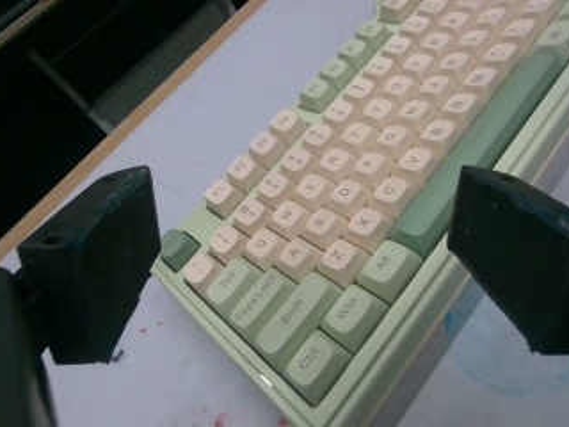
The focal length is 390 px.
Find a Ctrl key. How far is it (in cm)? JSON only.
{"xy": [319, 360], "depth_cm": 14.0}
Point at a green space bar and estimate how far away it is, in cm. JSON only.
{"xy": [422, 226], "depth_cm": 15.3}
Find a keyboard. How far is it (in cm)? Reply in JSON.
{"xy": [306, 264], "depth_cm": 16.9}
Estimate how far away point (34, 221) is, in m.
0.42
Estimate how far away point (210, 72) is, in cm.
41.3
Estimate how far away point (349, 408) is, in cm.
13.4
